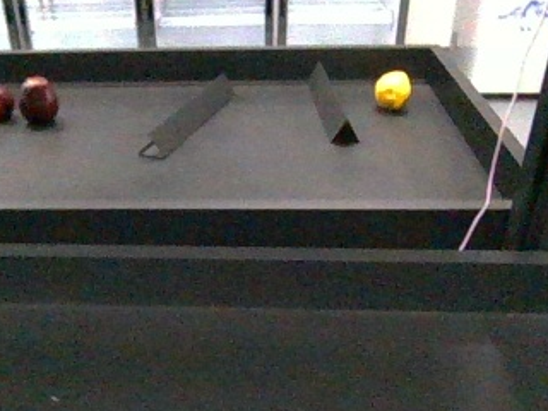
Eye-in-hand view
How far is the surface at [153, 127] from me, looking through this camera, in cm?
about 129.5 cm
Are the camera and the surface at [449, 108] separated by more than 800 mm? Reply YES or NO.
YES
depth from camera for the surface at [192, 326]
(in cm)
about 77.0 cm
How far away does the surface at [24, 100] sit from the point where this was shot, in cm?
about 128.7 cm
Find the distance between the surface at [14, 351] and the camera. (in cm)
about 71.5 cm
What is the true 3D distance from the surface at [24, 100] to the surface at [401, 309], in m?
about 0.849 m
